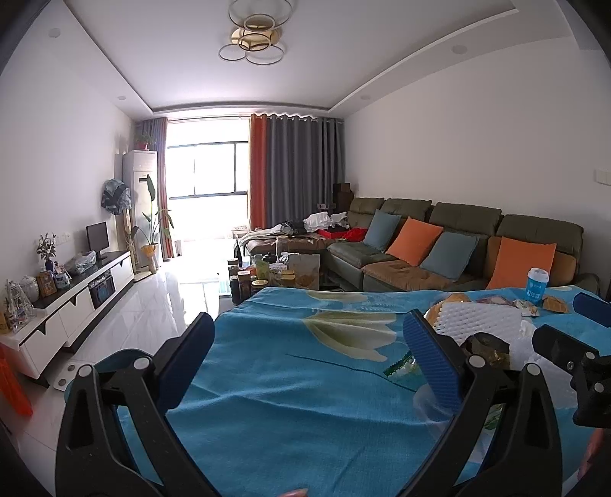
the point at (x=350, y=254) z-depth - 2028 mm.
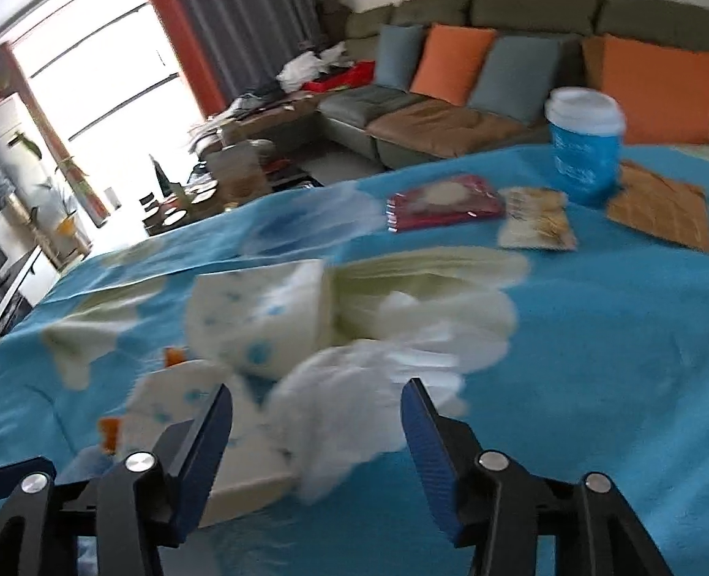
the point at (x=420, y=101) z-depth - 1543 mm.
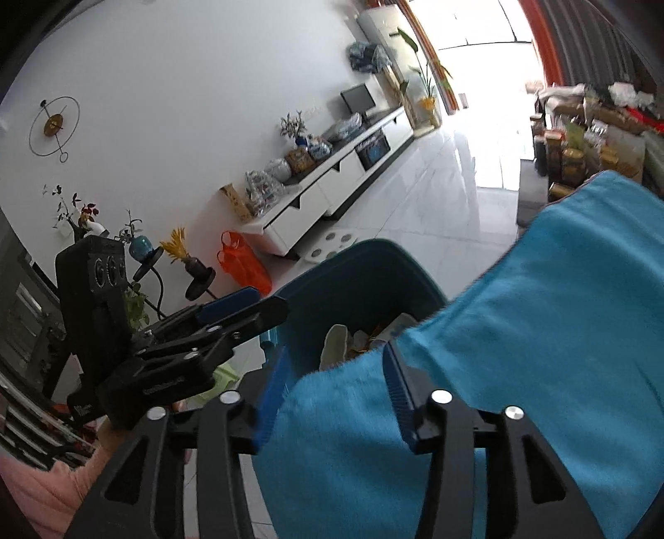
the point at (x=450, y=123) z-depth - 2254 mm.
